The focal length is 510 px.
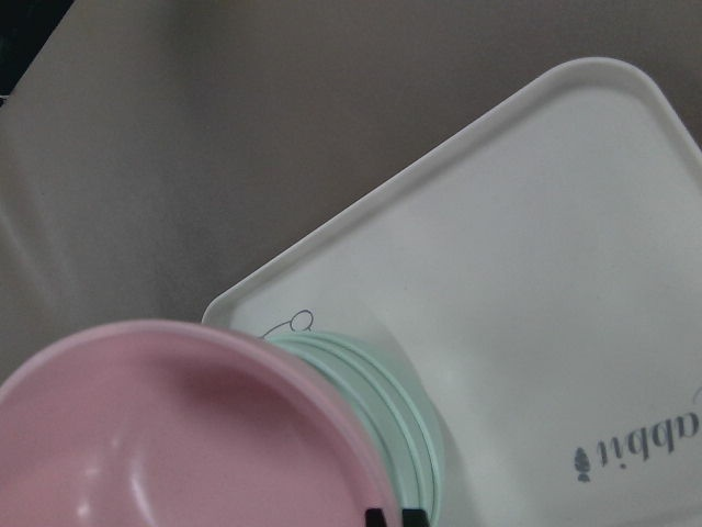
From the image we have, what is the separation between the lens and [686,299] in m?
0.22

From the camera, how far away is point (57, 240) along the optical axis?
431mm

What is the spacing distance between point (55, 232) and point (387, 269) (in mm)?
310

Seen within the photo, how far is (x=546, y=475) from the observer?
0.839ft

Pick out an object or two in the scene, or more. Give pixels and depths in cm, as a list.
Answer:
- pink bowl [165,439]: 19.8 cm
- green bowls [406,428]: 25.4 cm

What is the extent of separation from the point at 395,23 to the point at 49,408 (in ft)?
0.80

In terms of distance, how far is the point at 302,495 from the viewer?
190mm

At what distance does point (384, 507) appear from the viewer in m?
0.17

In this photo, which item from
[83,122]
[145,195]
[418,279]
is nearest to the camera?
[418,279]

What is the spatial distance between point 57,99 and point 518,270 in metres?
0.39

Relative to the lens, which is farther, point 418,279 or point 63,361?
point 418,279

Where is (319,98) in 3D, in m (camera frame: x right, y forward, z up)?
(-0.019, 0.300, 0.097)

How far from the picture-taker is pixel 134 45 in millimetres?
369

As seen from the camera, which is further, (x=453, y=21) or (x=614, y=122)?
(x=453, y=21)

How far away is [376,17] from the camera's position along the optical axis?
279 millimetres

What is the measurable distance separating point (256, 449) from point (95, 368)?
6.6 cm

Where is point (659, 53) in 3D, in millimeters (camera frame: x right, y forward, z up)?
(134, 219, 91)

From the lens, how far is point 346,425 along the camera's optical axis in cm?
18.7
